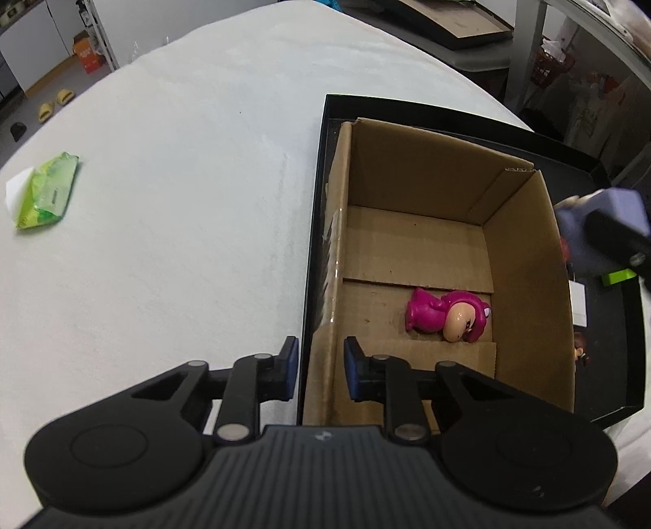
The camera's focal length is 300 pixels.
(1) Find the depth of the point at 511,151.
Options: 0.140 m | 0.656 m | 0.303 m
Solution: 0.303 m
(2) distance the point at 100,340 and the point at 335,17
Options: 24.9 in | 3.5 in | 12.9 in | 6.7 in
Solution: 24.9 in
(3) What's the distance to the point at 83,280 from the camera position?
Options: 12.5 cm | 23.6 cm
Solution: 23.6 cm
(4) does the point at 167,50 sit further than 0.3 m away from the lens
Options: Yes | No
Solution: Yes
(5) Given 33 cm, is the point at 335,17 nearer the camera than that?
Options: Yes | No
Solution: No
